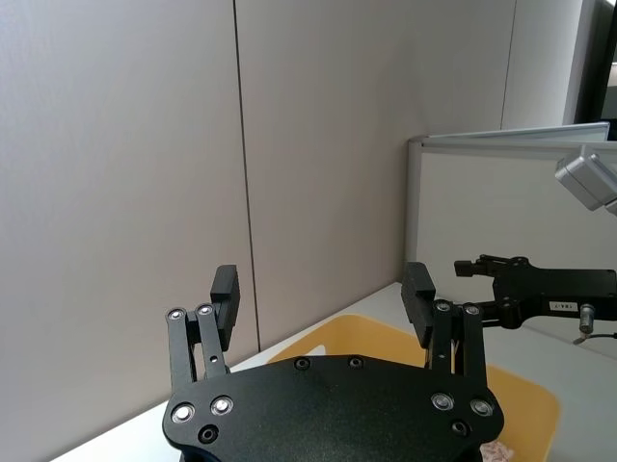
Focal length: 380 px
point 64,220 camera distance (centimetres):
43
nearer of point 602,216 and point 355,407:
point 355,407
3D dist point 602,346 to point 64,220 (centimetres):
90
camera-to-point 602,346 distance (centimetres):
70
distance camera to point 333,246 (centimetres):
80
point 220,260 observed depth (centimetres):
61
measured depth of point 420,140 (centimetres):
81
